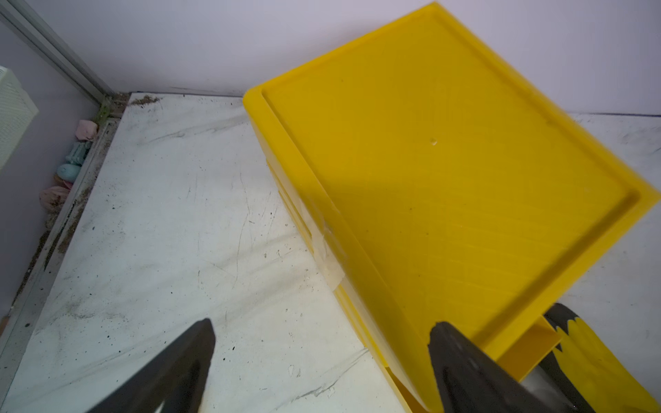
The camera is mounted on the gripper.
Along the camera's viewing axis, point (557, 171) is 5.8 in out.
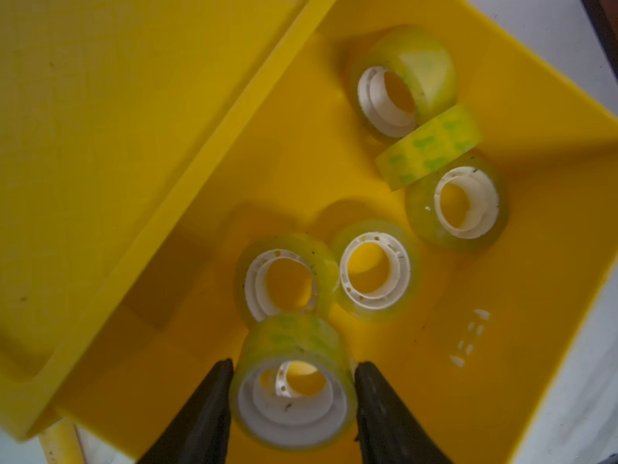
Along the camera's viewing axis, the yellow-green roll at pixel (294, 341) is 3.3 in out.
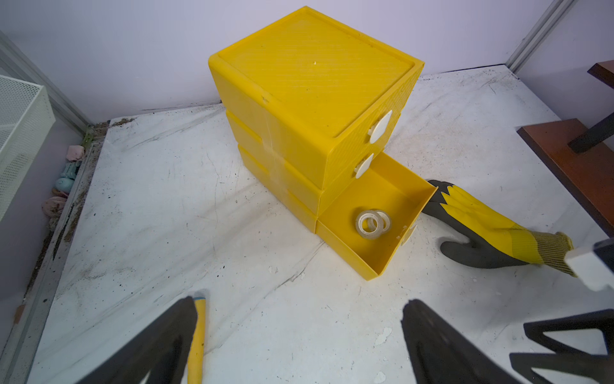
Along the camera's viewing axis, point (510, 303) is 13.5 in out.
